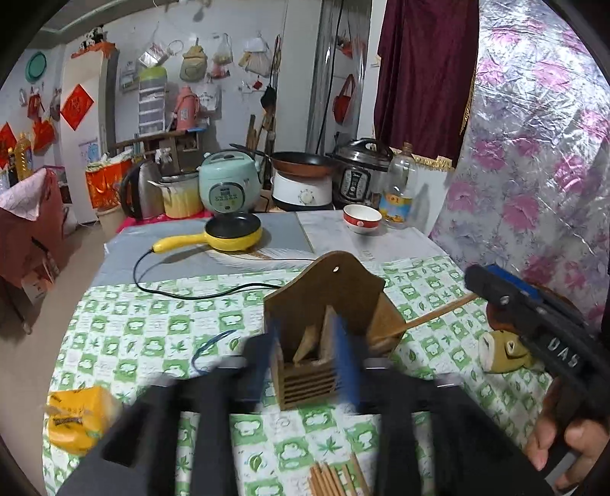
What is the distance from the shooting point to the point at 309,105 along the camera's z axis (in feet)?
5.962

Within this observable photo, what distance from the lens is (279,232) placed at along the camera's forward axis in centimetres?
66.4

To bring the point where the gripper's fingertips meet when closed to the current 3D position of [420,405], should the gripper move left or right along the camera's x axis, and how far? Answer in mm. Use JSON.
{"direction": "right", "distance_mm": 36}

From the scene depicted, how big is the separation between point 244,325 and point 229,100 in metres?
2.166

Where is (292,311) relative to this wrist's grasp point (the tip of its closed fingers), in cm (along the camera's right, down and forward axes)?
(-1.3, 1.8, 10.7)

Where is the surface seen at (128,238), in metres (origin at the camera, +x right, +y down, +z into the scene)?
(-0.544, -0.065, 0.564)

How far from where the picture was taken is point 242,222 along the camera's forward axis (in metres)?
0.598

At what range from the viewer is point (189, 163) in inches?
65.48

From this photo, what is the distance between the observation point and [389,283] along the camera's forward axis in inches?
19.54

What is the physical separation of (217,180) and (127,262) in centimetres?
37.0

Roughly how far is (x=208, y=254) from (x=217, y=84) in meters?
1.978

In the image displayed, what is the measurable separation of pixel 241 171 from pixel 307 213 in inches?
10.27

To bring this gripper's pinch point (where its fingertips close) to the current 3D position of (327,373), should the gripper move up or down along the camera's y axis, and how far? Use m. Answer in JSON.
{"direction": "down", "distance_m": 0.089}

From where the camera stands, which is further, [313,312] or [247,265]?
[247,265]

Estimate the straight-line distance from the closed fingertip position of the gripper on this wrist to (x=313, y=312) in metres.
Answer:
0.119

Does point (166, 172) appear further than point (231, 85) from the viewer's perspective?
No

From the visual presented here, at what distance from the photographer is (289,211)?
2.578 feet

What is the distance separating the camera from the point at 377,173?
79.9 centimetres

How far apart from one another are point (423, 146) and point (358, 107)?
2.019 ft

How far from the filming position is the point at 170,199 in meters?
0.708

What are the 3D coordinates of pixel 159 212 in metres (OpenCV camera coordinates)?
(-0.563, -0.181, 0.761)

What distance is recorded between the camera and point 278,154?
84.3 centimetres

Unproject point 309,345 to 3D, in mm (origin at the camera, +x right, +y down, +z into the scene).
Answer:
(3, 93, 243)

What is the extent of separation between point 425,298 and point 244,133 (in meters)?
2.158

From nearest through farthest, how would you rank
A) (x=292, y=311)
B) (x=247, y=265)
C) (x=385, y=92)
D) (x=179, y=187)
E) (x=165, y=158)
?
(x=292, y=311)
(x=247, y=265)
(x=179, y=187)
(x=385, y=92)
(x=165, y=158)

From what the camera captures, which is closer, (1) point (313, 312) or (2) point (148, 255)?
(1) point (313, 312)

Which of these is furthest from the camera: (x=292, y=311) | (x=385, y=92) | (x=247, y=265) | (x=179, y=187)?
(x=385, y=92)
